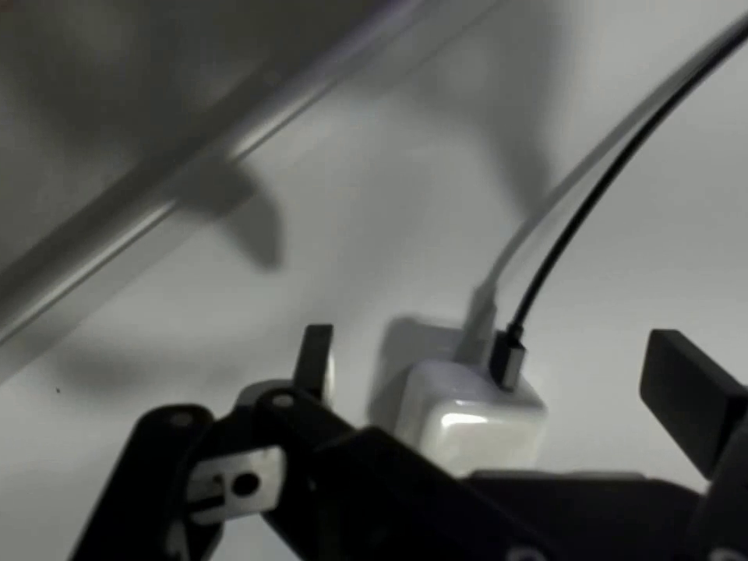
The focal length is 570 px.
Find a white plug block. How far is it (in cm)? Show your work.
Location: (471, 425)
Edges: (401, 404), (540, 440)
Apparent size = √((540 − 401)² + (440 − 404)²) = 144 px
Real size ≈ 4.9 cm
Distance from the camera = focal length × real size / apparent size = 570 × 4.9 / 144 = 19.4 cm
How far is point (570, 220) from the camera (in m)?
0.196
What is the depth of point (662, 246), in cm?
21.1
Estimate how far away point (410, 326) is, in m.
0.206
